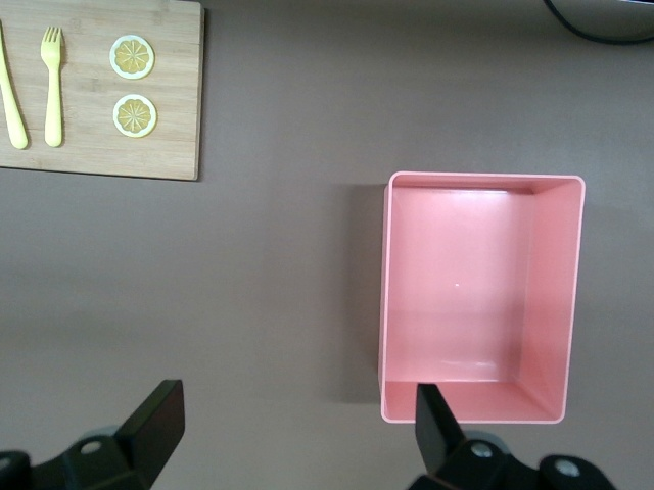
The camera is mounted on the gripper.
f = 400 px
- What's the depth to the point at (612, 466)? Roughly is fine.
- 63 cm.
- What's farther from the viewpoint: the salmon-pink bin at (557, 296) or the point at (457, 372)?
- I think the point at (457, 372).
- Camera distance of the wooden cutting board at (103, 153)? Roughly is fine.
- Maybe 56 cm.
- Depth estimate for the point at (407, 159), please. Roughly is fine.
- 58 cm, roughly.
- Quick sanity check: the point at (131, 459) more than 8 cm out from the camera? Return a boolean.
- True
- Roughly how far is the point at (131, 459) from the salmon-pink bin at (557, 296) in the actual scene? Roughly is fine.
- About 56 cm apart.
